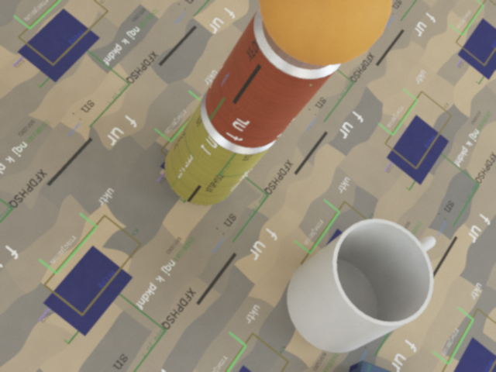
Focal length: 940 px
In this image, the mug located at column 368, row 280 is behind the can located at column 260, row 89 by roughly 21 cm.
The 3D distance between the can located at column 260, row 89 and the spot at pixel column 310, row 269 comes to 20 cm.
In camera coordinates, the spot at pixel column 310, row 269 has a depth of 77 cm.
